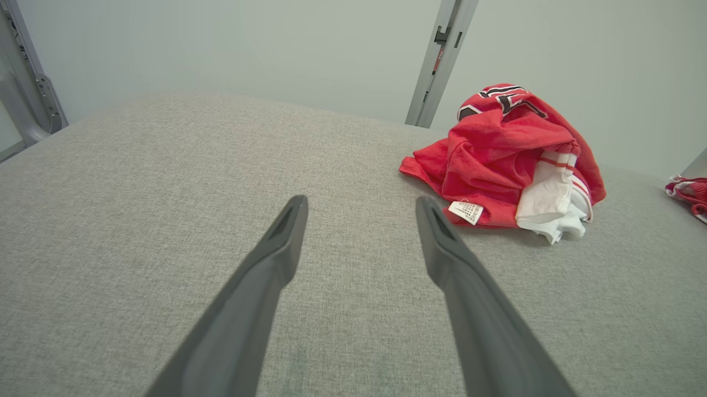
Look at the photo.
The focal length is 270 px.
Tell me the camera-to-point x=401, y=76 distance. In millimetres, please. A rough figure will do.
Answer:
680 millimeters
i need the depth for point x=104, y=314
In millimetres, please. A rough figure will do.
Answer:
148 millimeters
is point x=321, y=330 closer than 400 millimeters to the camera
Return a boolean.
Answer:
true
